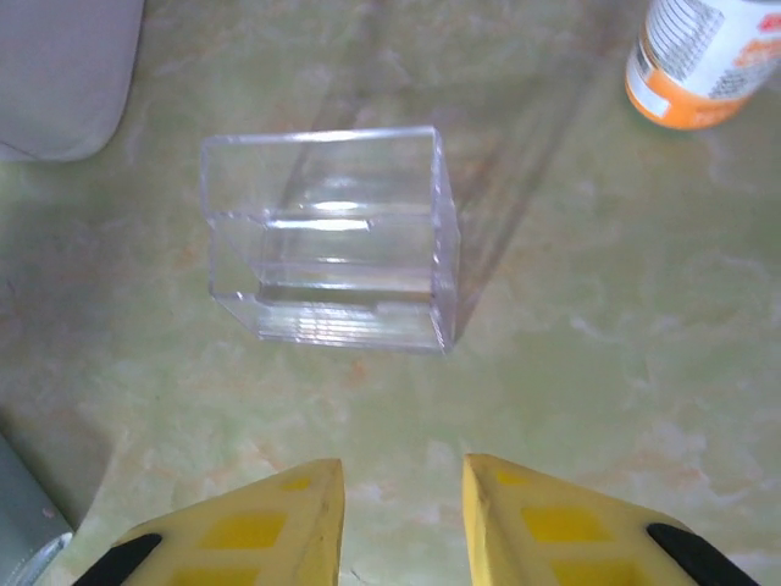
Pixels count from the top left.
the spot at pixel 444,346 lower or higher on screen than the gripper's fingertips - Higher
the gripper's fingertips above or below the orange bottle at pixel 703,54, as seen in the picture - Below
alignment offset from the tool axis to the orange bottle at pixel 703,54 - Right by 104 mm; up by 79 mm
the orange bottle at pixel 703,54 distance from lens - 161 mm
